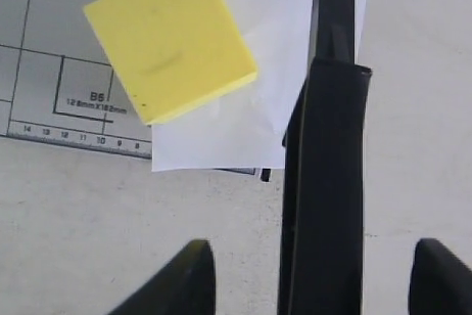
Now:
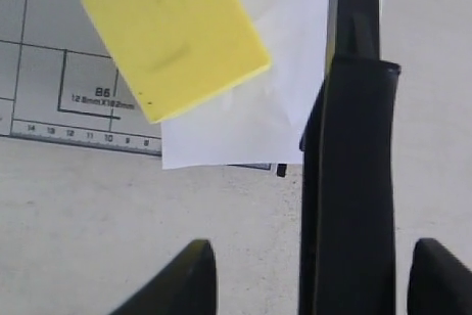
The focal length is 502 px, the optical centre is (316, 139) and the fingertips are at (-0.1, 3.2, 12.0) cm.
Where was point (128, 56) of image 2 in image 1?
[124, 60]
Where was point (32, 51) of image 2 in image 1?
[31, 56]
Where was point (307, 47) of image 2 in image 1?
[291, 60]
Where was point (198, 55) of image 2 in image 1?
[191, 62]
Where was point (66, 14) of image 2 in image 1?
[65, 23]
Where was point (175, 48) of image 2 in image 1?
[169, 55]
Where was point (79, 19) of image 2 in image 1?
[77, 27]
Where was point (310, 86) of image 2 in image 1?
[292, 94]
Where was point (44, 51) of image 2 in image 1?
[43, 57]
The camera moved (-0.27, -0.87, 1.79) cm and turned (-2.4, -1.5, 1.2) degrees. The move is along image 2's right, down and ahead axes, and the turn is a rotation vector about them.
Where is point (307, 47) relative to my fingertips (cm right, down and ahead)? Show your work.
Match in image 1: (291, 60)
Lens distortion: small
Without the rotation = (291, 60) rotated by (2.4, 1.5, -1.2) degrees = (302, 39)
Disparity in y = 39 - 47 = -8 px, too small to triangulate
Depth by eye ~ 28.3 cm
Right of the camera = (x - centre x) * depth / focal length = (307 - 316) * 28.3 / 502 = -0.5 cm
Down from the camera = (y - centre y) * depth / focal length = (47 - 139) * 28.3 / 502 = -5.2 cm
From the fingertips = (right, down, depth) - fingertips = (-0.5, -5.2, 28.3) - (-0.1, 3.2, 12.0) = (-0.4, -8.4, 16.3) cm
Between the fingers? no
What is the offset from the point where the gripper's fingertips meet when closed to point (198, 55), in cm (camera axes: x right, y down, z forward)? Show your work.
Match in image 1: (191, 62)
Lens distortion: small
Without the rotation = (191, 62) rotated by (2.4, 1.5, -1.2) degrees = (202, 43)
Disparity in y = 43 - 55 = -12 px
Pixels from centre = 43 - 139 = -96 px
Depth = (focal length * move down - pixels from centre * move ahead) / disparity = (502 * (-0.87) - (-96) * 1.79) / (-12) = (-436.74 - (-171.84)) / (-12) = -264.9 / (-12) = 22.1 cm
Right of the camera = (x - centre x) * depth / focal length = (198 - 316) * 22.1 / 502 = -5.2 cm
Down from the camera = (y - centre y) * depth / focal length = (55 - 139) * 22.1 / 502 = -3.7 cm
From the fingertips = (right, down, depth) - fingertips = (-5.2, -3.7, 22.1) - (-0.1, 3.2, 12.0) = (-5.1, -6.9, 10.1) cm
Between the fingers? no
